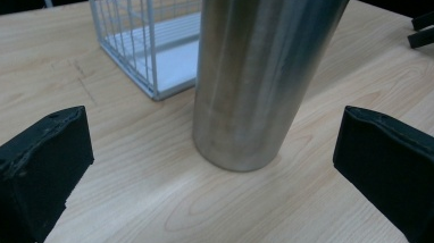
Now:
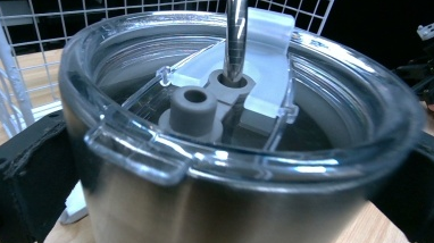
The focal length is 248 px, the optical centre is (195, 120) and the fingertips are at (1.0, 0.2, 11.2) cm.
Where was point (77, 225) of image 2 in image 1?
[163, 102]
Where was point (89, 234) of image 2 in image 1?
[170, 107]
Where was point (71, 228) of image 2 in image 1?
[158, 103]
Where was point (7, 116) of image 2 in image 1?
[105, 36]
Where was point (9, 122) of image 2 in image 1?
[107, 41]
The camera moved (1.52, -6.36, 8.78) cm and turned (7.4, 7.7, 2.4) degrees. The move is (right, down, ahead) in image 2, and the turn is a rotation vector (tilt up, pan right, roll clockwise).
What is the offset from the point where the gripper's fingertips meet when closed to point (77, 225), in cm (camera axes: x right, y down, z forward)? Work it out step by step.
Same point in image 1: (163, 102)
Lens distortion: small
With the camera's turn undone = (163, 102) rotated by (-7.4, -7.7, -2.4) degrees = (128, 136)
Shift in y = 136 − 225 = -89 px
Pixels from centre = 136 − 120 = 16 px
Depth = (focal length × move down − pixels from centre × move ahead) ÷ shift = (248 × (-6.36) − 16 × 8.78) ÷ (-89) = (-1577.28 − 140.48) ÷ (-89) = -1717.76 ÷ (-89) = 19.3 cm
Right of the camera ≈ -9.3 cm
Down from the camera ≈ 8.3 cm
Offset = (right, down, depth) − fingertips = (-9.3, 8.3, 19.3) − (1.0, 0.2, 11.2) = (-10.3, 8.1, 8.1) cm
Would the fingertips close on that exact spot? no
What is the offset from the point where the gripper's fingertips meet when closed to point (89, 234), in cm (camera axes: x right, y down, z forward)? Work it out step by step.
Same point in image 1: (170, 107)
Lens distortion: small
With the camera's turn undone = (170, 107) rotated by (-7.4, -7.7, -2.4) degrees = (136, 141)
Shift in y = 141 − 234 = -93 px
Pixels from centre = 141 − 120 = 21 px
Depth = (focal length × move down − pixels from centre × move ahead) ÷ shift = (248 × (-6.36) − 21 × 8.78) ÷ (-93) = (-1577.28 − 184.38) ÷ (-93) = -1761.66 ÷ (-93) = 18.9 cm
Right of the camera ≈ -8.2 cm
Down from the camera ≈ 8.8 cm
Offset = (right, down, depth) − fingertips = (-8.2, 8.8, 18.9) − (1.0, 0.2, 11.2) = (-9.2, 8.6, 7.7) cm
Would the fingertips close on that exact spot? no
